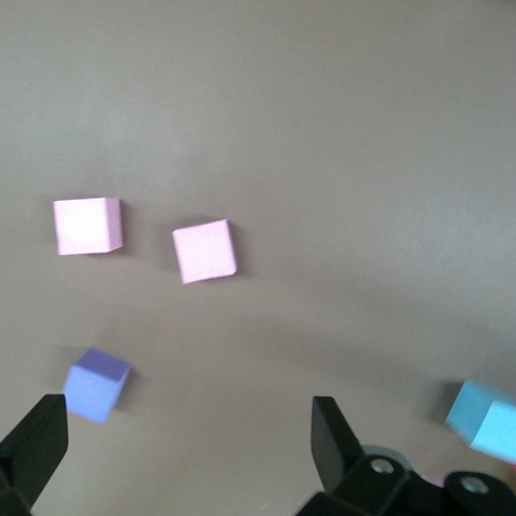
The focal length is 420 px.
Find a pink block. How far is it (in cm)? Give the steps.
Pixel: (205, 255)
Endpoints: (178, 257), (233, 246)
Apparent span = sqrt((233 - 178)^2 + (257 - 246)^2) = 56 px
Physical span: about 6.4 cm
Distance from the camera = focal length * physical span / apparent span = 420 * 6.4 / 56 = 48.0 cm
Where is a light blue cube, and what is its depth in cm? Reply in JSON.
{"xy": [497, 427], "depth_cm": 48.3}
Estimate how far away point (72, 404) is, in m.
0.513
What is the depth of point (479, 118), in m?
0.496
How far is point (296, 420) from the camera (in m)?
0.562
